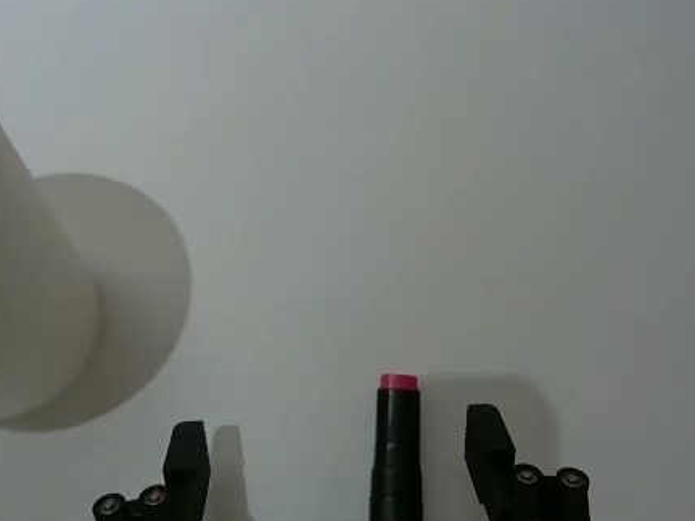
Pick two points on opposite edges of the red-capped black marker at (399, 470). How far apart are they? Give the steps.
Physical size ≈ 1.4 cm
Edges: (372, 470), (420, 470)
Size in the image = 420 − 372 = 48 px
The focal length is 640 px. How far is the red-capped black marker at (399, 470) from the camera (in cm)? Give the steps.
Depth = focal length × physical size ÷ size in the image = 640 × 1.4 ÷ 48 = 18.7 cm
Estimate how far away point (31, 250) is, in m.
0.146
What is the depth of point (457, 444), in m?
0.219
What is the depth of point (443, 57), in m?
0.269
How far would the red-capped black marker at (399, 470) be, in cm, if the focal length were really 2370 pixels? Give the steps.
Depth = focal length × physical size ÷ size in the image = 2370 × 1.4 ÷ 48 = 69.1 cm
